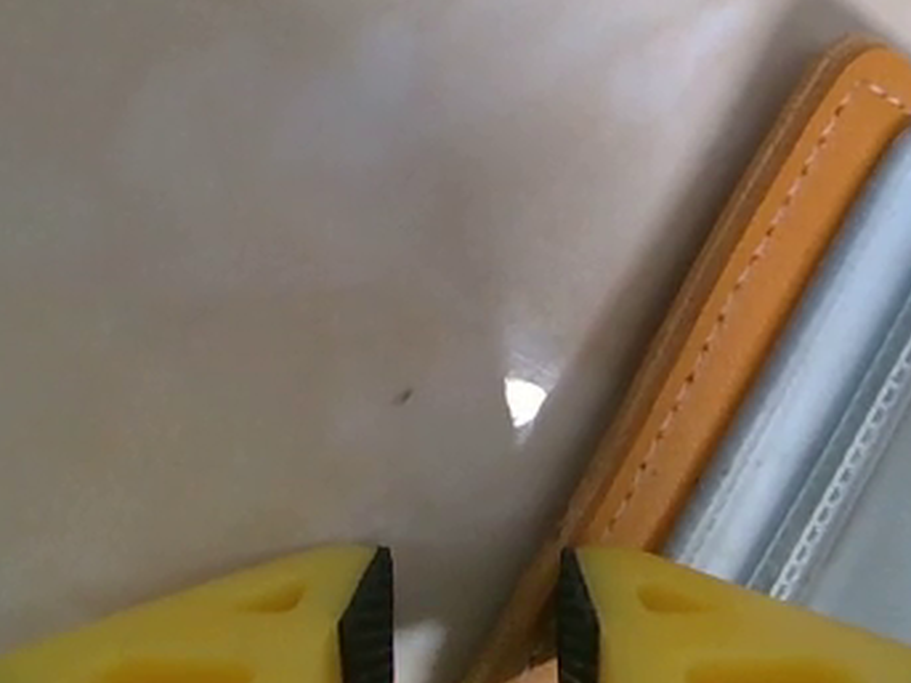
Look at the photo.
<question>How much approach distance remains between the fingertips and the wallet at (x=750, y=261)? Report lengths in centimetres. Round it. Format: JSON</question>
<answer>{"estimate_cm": 1}</answer>
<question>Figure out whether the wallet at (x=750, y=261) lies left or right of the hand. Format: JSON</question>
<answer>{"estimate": "right"}</answer>
